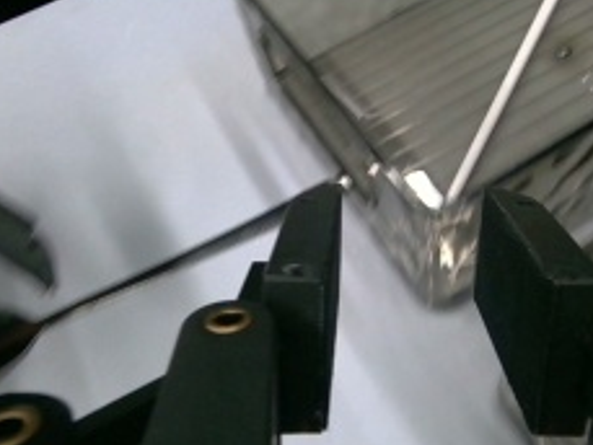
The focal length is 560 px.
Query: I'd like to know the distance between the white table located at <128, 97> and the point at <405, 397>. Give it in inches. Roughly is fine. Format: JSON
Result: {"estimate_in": 8}
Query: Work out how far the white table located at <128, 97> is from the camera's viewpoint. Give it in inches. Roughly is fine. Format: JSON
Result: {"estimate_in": 12}
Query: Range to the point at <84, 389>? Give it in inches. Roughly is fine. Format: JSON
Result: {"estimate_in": 9}
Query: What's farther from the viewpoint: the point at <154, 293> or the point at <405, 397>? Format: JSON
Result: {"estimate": "point at <154, 293>"}
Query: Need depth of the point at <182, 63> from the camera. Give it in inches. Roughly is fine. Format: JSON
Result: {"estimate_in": 12}
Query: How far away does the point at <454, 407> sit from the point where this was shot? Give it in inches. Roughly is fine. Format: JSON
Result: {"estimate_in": 7}
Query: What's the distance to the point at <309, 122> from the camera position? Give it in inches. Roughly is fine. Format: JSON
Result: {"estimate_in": 9}
